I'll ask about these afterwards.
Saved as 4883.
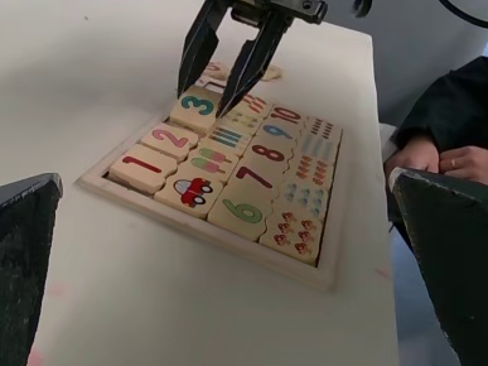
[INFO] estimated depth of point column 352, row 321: 8.8 inches
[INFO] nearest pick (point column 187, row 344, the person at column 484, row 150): Point column 187, row 344
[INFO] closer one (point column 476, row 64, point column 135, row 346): Point column 135, row 346
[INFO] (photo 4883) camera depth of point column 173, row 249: 8.7 inches
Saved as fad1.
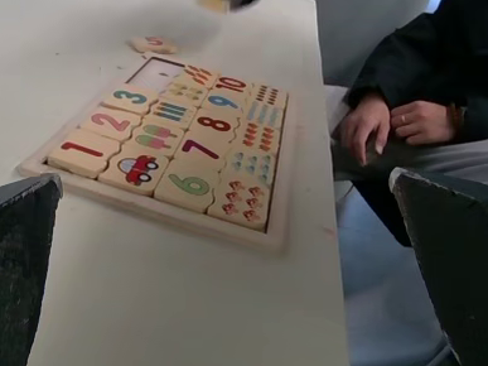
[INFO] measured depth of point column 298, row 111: 14.9 inches
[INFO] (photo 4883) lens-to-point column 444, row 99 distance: 41.7 inches
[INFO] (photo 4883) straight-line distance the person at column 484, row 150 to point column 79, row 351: 37.5 inches
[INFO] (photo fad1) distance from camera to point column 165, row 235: 8.7 inches
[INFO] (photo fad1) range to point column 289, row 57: 18.9 inches
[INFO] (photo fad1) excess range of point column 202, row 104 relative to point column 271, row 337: 5.7 inches
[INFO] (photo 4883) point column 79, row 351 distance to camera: 6.4 inches
